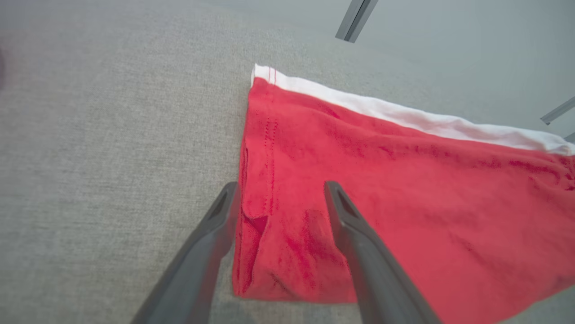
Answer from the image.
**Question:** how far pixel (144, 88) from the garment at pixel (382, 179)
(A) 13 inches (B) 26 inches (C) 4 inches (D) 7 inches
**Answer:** D

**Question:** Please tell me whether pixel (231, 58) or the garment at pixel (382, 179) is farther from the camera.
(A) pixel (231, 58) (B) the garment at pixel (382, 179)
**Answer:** A

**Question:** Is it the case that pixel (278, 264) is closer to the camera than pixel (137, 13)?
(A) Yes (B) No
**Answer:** A

